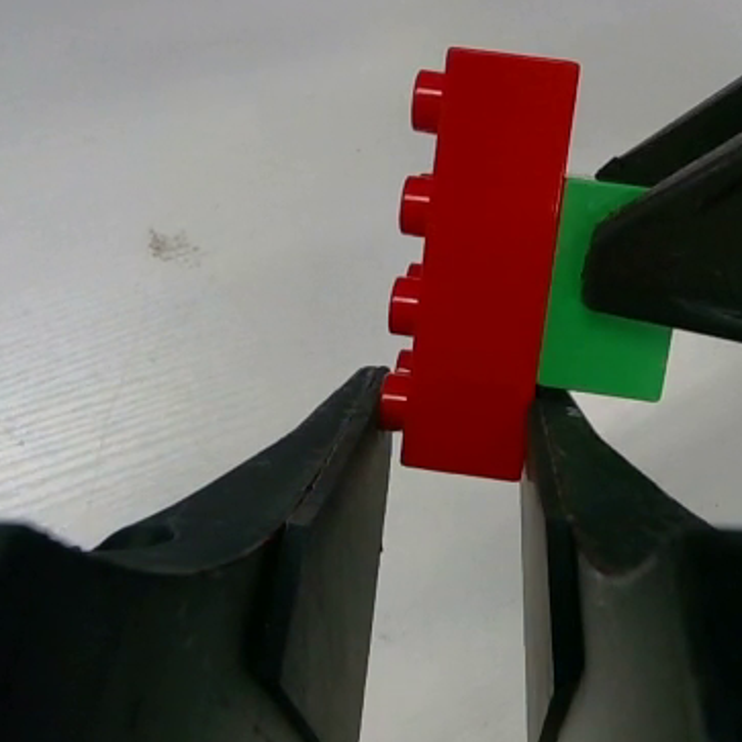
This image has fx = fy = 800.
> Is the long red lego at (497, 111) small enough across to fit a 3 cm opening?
yes
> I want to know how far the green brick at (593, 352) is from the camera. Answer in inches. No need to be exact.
~5 in
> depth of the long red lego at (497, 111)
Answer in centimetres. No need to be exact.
~11 cm
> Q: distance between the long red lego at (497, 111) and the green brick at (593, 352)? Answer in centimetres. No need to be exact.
~4 cm
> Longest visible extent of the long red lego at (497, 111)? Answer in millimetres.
~62 mm
